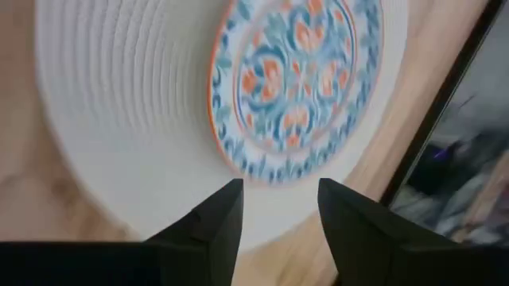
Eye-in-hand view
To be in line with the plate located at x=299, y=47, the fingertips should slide 2.6 centimeters right.
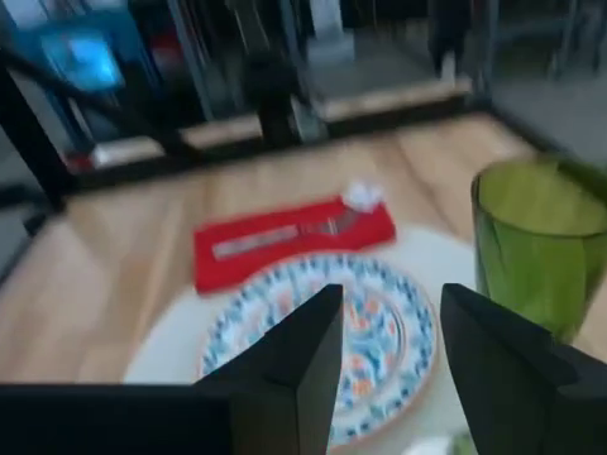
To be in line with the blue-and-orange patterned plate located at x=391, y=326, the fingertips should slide 2.3 centimeters right.
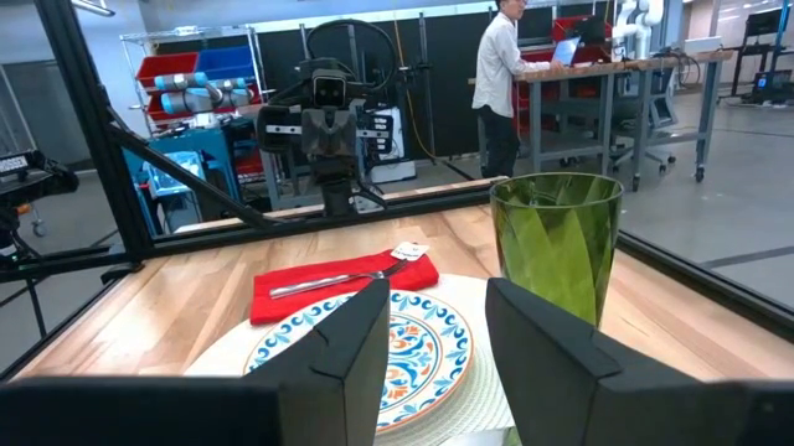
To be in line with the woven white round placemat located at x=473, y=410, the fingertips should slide 4.5 centimeters right.
